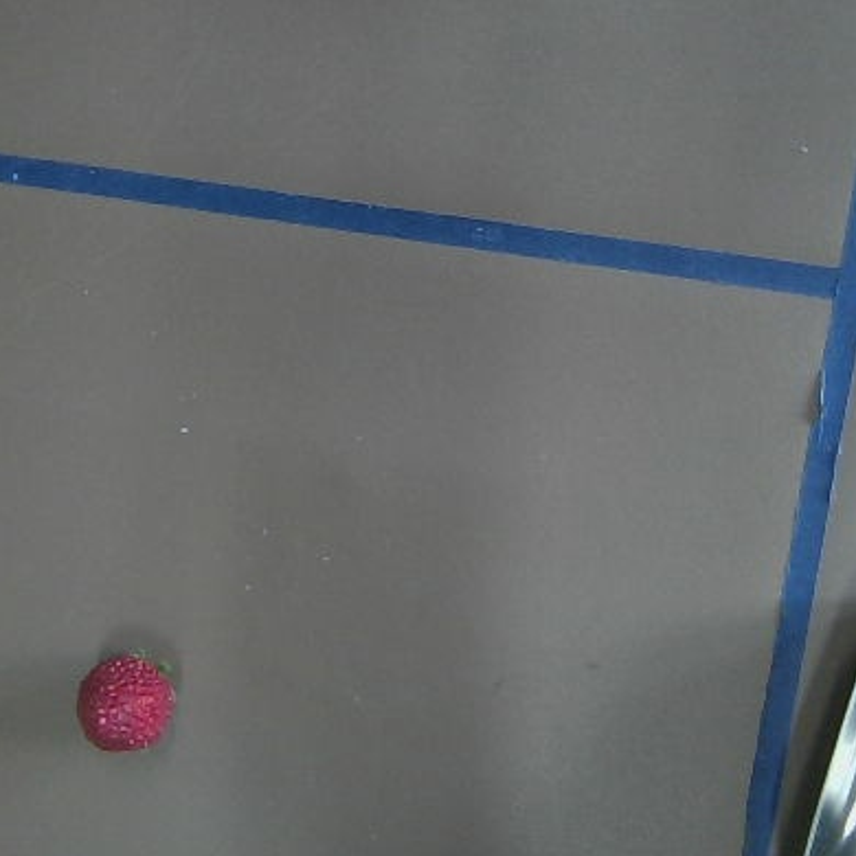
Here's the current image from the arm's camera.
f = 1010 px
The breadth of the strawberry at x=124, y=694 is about 0.03 m.
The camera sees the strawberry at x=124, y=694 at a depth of 0.33 m.
